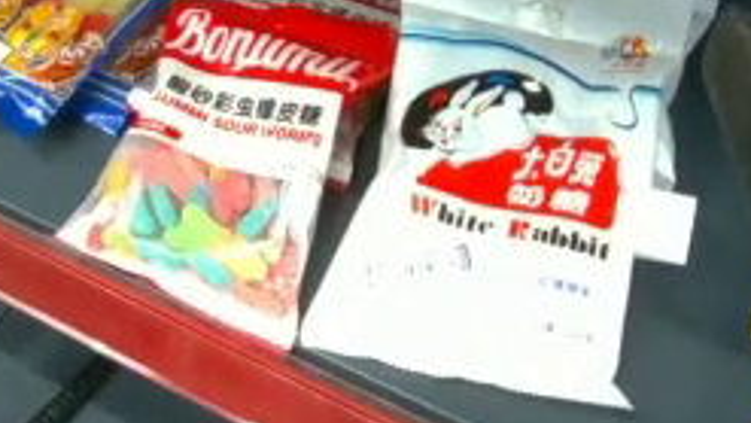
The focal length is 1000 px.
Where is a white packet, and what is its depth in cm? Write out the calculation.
Pixel: (478, 275)
Opposite edges: (384, 145), (648, 203)
Size in pixels = √((648 - 384)² + (203 - 145)²) = 270 px
True size ≈ 12.0 cm
Distance from the camera = focal length · true size / size in pixels = 1000 · 12.0 / 270 = 44.4 cm
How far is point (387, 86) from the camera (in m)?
0.509
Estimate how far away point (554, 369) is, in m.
0.420
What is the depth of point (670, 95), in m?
0.501
